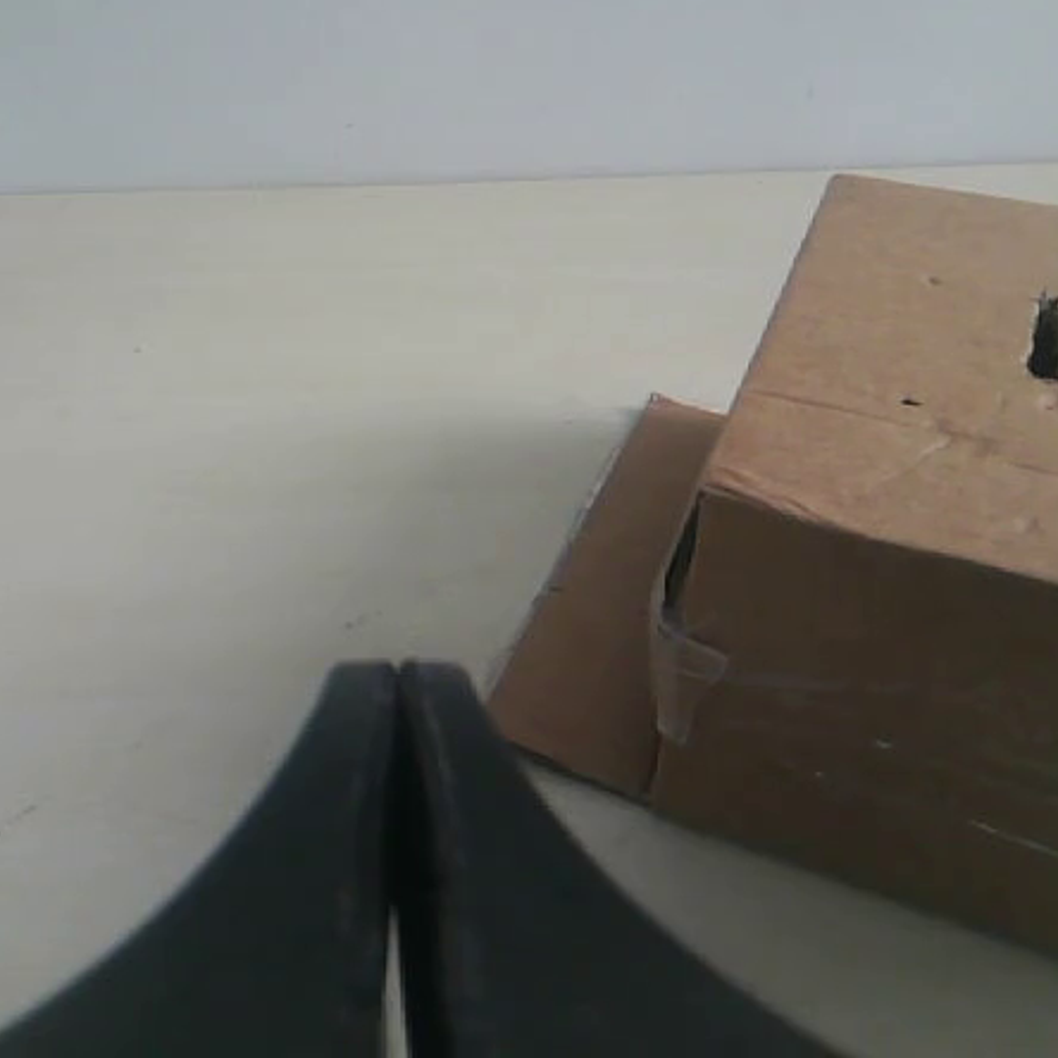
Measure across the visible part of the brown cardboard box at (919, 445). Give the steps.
True span ≈ 21.4 cm
Opposite edges: (903, 899), (929, 192)
Span in the image = √((929 - 903)² + (899 - 192)²) = 707 px
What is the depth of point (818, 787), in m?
0.296
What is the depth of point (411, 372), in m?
0.507
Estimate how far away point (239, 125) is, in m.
0.649
